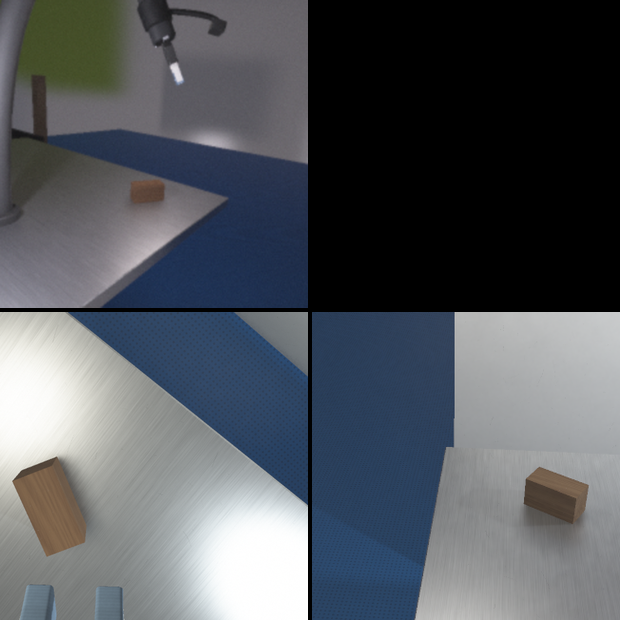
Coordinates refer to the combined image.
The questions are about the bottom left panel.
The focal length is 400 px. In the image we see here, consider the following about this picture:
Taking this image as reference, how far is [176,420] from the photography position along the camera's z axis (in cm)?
46.5

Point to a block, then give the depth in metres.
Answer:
(50, 506), 0.415 metres

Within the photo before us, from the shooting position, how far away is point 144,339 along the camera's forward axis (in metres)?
1.110

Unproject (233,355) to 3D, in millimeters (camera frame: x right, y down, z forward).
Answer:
(220, -310, 1153)

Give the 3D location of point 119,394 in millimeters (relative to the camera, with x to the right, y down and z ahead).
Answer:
(-39, -80, 451)

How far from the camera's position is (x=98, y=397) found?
44.8 cm

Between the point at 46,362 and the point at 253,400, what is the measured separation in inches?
33.80

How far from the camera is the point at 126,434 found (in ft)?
1.513

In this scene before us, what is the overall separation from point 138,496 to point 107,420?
9.7cm

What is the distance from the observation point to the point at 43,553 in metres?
0.478

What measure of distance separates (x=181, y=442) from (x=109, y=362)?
123 mm

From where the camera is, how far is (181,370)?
1142mm

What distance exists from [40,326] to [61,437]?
0.403ft

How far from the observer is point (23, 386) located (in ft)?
1.424

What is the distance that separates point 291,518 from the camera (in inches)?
20.08
